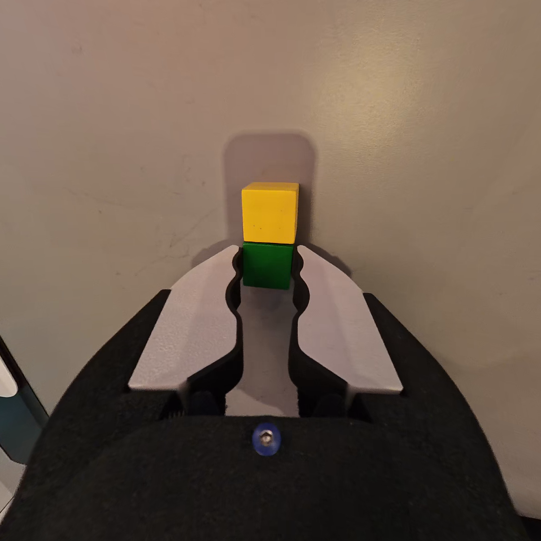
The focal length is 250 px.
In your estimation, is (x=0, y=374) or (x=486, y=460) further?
(x=0, y=374)

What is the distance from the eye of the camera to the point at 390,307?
0.512 feet

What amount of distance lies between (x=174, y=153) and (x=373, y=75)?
4.06 inches

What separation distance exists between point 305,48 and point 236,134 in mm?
46

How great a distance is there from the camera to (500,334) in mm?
153

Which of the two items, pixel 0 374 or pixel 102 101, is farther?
pixel 0 374

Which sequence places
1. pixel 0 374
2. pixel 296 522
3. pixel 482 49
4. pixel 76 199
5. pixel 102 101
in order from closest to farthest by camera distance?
pixel 296 522
pixel 482 49
pixel 102 101
pixel 76 199
pixel 0 374

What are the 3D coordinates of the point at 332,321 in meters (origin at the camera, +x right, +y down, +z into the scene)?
(0.020, 0.017, 0.082)

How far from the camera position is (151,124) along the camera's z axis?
0.13 meters

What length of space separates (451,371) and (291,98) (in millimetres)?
195

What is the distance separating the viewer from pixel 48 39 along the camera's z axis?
117 mm

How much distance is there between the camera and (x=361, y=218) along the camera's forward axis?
0.13 m

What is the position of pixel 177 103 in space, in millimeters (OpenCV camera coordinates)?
(-46, -84, 122)

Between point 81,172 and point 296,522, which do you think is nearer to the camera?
point 296,522

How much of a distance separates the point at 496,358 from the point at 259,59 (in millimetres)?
218

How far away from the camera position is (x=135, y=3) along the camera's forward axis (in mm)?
106

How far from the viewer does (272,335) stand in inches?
7.13

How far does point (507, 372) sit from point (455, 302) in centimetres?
6.7

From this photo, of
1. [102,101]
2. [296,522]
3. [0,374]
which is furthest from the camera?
[0,374]

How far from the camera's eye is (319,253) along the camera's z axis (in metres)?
0.15

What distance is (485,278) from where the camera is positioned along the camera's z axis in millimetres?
139

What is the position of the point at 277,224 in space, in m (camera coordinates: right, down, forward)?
(0.003, -0.022, 0.115)

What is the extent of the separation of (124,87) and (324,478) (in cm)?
17.1
